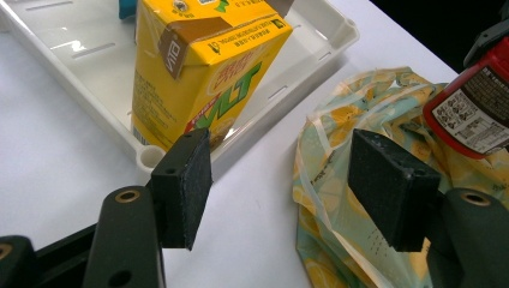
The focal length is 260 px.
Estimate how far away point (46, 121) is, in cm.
17.0
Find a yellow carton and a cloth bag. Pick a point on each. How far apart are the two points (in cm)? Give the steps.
Yellow carton: pixel (210, 41), depth ≈ 10.5 cm
Cloth bag: pixel (334, 238), depth ≈ 16.9 cm
Difference across the image ≈ 12.5 cm
Depth difference = 16.9 - 10.5 = 6.4 cm
Distance = √(difference across the image² + depth difference²) = √(12.5² + 6.4²) = 14.0 cm
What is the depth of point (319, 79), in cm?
31.3
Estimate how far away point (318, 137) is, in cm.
19.9
